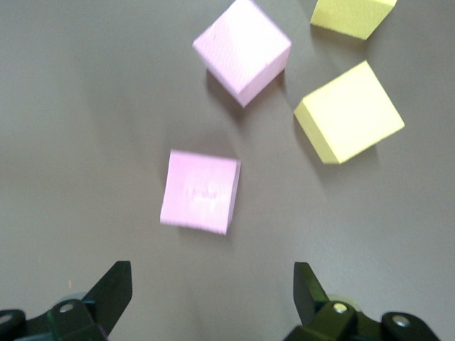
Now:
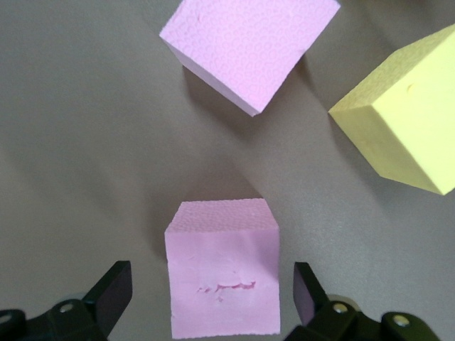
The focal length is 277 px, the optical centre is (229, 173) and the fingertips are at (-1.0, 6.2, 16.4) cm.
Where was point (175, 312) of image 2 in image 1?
[165, 203]
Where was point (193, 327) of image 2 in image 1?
[174, 215]
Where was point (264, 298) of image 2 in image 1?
[220, 206]
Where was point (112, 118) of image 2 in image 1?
[156, 91]
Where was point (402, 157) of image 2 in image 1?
[321, 137]
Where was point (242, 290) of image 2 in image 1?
[207, 198]
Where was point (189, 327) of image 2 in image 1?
[171, 214]
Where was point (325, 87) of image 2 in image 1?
[295, 96]
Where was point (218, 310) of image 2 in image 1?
[191, 207]
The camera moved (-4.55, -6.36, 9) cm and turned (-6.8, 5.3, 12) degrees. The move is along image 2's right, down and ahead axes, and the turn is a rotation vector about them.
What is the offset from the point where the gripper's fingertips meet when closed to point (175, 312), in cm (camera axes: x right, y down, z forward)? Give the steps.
Match in image 1: (165, 203)
Lens distortion: small
With the camera's turn undone = (165, 203) rotated by (6.8, -5.3, -12) degrees = (143, 186)
Disparity in y = 186 − 312 = -126 px
Pixels from centre = 186 − 173 = 13 px
Depth = (focal length × move down − pixels from centre × move ahead) / disparity = (277 × (-6.36) − 13 × 9) / (-126) = (-1761.72 − 117) / (-126) = -1878.72 / (-126) = 14.9 cm
Right of the camera ≈ -3.0 cm
Down from the camera ≈ 7.6 cm
From the fingertips = (right, down, depth) − fingertips = (-3.0, 7.6, 14.9) − (-1.0, 6.2, 16.4) = (-2.0, 1.4, -1.5) cm
Between the fingers? maybe
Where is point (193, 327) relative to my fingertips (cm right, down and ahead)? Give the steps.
Match in image 1: (174, 215)
Lens distortion: small
With the camera's turn undone = (174, 215) rotated by (6.8, -5.3, -12) degrees = (155, 196)
Disparity in y = 196 − 327 = -131 px
Pixels from centre = 196 − 173 = 23 px
Depth = (focal length × move down − pixels from centre × move ahead) / disparity = (277 × (-6.36) − 23 × 9) / (-131) = (-1761.72 − 207) / (-131) = -1968.72 / (-131) = 15.0 cm
Right of the camera ≈ -2.0 cm
Down from the camera ≈ 8.5 cm
From the fingertips = (right, down, depth) − fingertips = (-2.0, 8.5, 15.0) − (-1.0, 6.2, 16.4) = (-1.0, 2.3, -1.4) cm
Between the fingers? no
